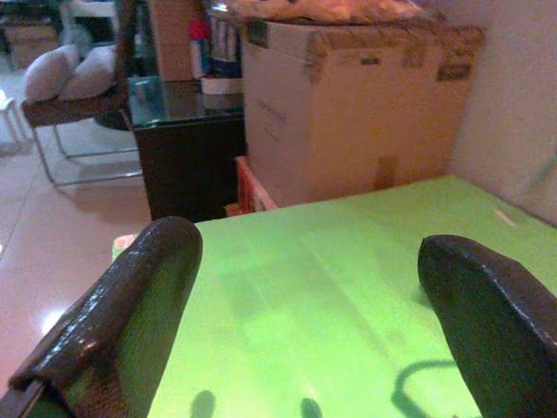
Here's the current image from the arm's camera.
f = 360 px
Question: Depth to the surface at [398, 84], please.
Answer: 55.6 centimetres

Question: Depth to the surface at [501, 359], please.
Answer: 6.9 centimetres

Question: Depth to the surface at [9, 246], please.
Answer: 122.6 centimetres

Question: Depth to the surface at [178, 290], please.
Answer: 8.6 centimetres

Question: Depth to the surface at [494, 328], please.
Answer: 7.1 centimetres

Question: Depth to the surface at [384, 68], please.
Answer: 53.1 centimetres

